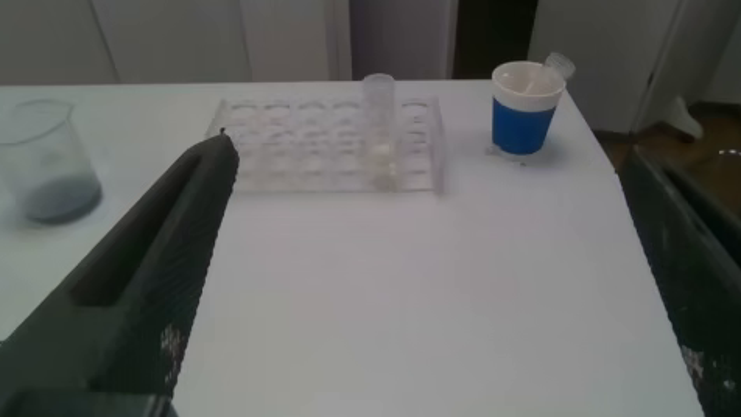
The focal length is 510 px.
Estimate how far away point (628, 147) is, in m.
1.741
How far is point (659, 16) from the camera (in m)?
1.486
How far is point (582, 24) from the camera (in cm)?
155.3
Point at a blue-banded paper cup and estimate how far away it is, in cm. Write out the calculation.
Pixel: (530, 83)
Edge pixels: (528, 63), (528, 153)
Apparent span = 153 - 63 = 90 px
Physical span: about 10.1 cm
Depth = focal length * physical span / apparent span = 510 * 10.1 / 90 = 57.2 cm
